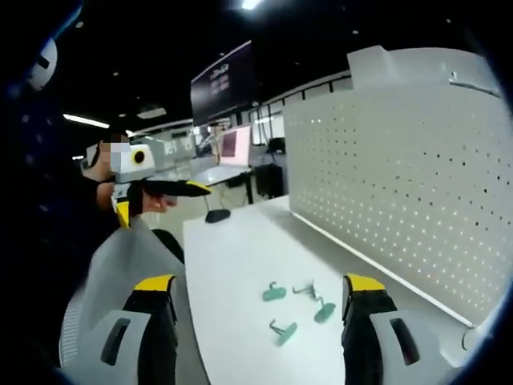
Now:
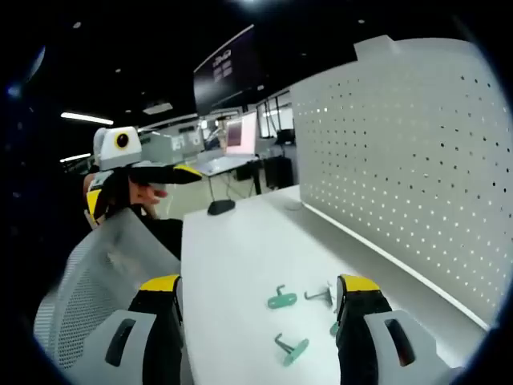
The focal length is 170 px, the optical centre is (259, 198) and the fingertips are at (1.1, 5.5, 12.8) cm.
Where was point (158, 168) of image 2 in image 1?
[171, 182]
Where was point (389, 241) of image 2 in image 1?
[367, 246]
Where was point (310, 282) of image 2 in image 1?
[297, 279]
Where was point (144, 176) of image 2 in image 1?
[157, 189]
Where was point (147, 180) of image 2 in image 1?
[160, 192]
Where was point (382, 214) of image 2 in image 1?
[366, 221]
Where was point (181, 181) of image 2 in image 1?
[192, 194]
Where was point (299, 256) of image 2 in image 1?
[288, 258]
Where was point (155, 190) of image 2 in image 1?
[167, 201]
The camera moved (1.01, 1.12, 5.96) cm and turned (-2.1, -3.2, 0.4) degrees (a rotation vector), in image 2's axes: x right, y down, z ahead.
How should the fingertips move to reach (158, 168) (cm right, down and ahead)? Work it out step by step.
Match in image 1: (171, 182)
Lens distortion: too large to triangulate
Depth: about 22.8 cm
Right of the camera: about -15.7 cm
Down from the camera: about -4.6 cm
From the fingertips = (right, down, depth) - fingertips = (-15.7, -4.6, 22.8) - (1.1, 5.5, 12.8) = (-16.8, -10.1, 10.0) cm
Would the fingertips close on that exact spot? no
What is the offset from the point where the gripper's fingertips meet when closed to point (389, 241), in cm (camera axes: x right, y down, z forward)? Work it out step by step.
Match in image 1: (367, 246)
Lens distortion: too large to triangulate
Depth: about 24.7 cm
Right of the camera: about 24.9 cm
Down from the camera: about 8.4 cm
From the fingertips = (right, down, depth) - fingertips = (24.9, 8.4, 24.7) - (1.1, 5.5, 12.8) = (23.8, 2.9, 11.9) cm
Would the fingertips close on that exact spot? no
